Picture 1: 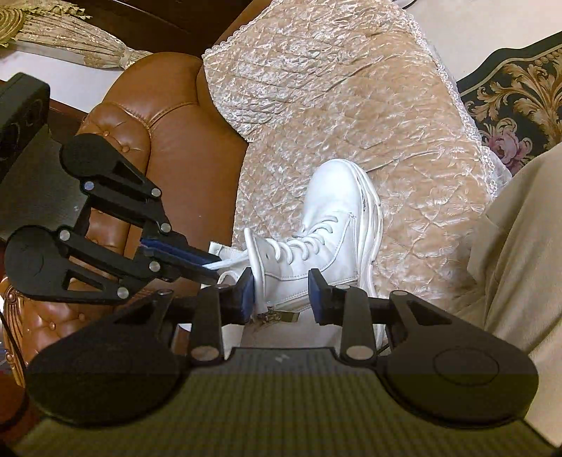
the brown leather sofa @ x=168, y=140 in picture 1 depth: 69.3cm
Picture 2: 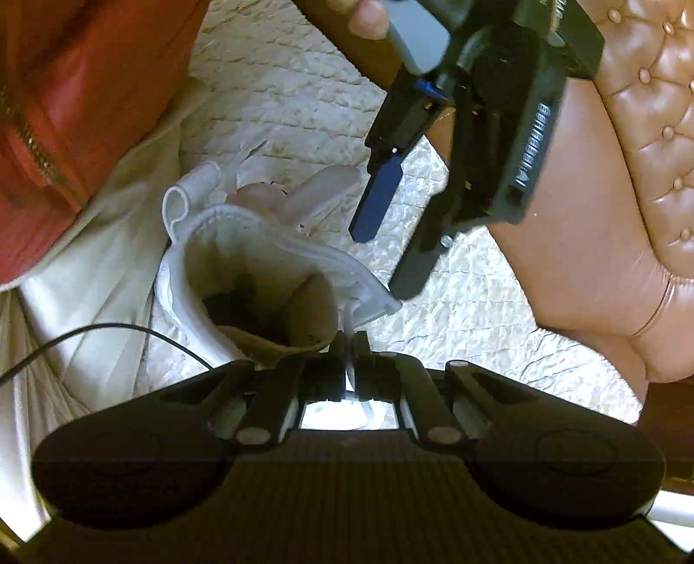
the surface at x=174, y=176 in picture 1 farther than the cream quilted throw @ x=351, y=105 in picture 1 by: 22.7cm
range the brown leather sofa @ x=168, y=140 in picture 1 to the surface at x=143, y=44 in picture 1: 145.1cm
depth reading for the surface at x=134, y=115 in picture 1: 69.7cm
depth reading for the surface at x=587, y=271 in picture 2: 54.0cm
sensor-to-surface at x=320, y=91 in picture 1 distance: 52.1cm
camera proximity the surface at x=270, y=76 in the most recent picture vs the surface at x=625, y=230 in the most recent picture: The surface at x=270, y=76 in the most recent picture
